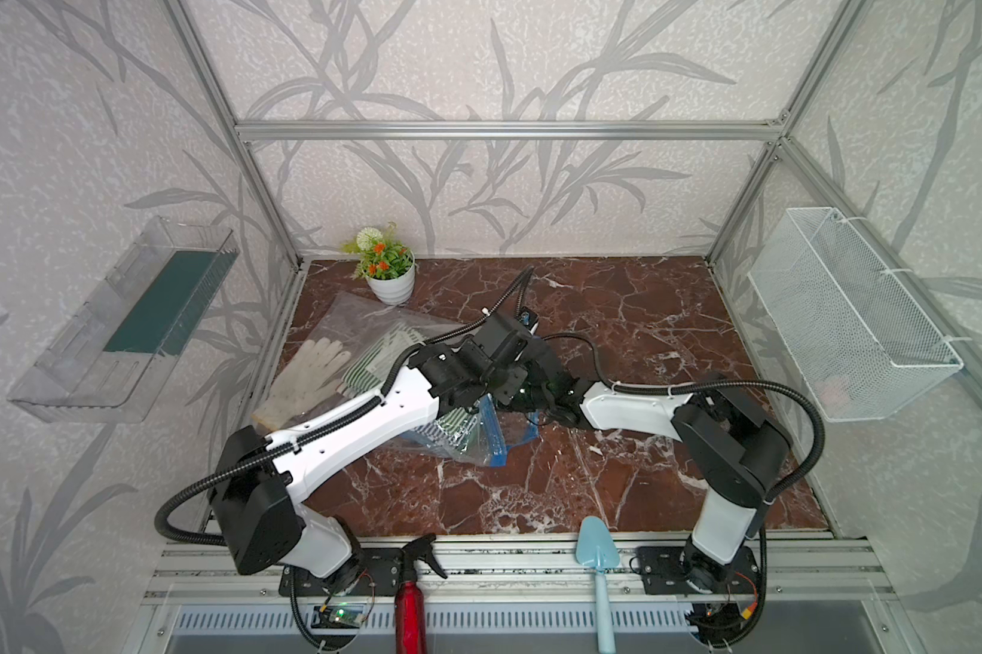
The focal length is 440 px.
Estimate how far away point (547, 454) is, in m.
0.89
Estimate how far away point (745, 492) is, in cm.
47.5
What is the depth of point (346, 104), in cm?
93.2
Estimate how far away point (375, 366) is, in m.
0.94
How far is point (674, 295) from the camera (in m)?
1.16
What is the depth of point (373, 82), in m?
0.90
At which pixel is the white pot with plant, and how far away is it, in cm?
(387, 264), 100.4 cm
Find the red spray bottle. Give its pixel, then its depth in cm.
(410, 605), 69.5 cm
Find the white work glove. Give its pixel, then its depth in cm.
(316, 361), 101.6 cm
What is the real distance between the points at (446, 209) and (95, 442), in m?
0.82
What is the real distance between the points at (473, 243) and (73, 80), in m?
0.84
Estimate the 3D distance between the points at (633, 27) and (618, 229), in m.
0.51
